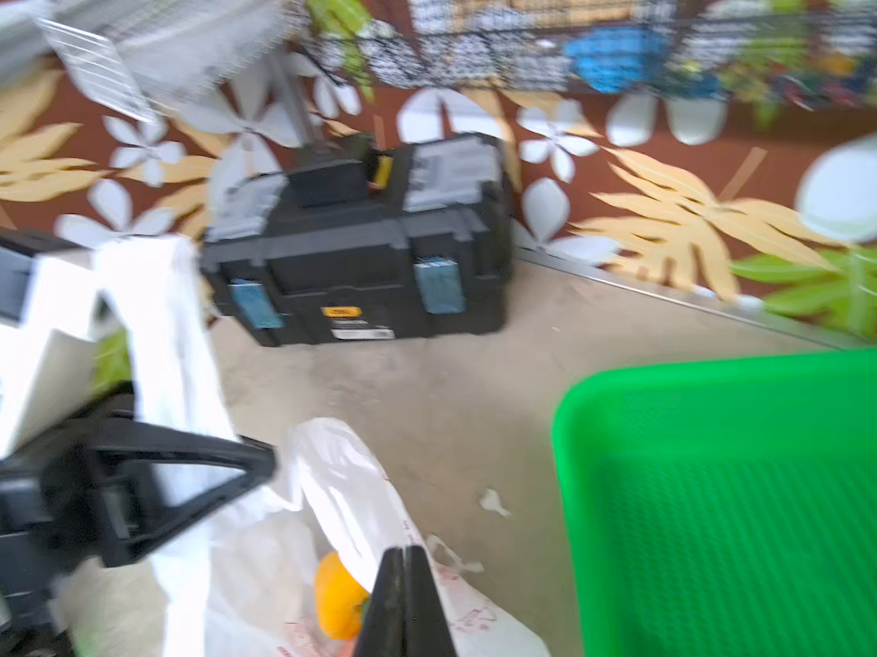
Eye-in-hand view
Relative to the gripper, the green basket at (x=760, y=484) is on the right.
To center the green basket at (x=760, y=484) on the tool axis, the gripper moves 32.5cm to the right and 17.5cm down.
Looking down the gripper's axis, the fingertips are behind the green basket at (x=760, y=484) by 20.5cm.
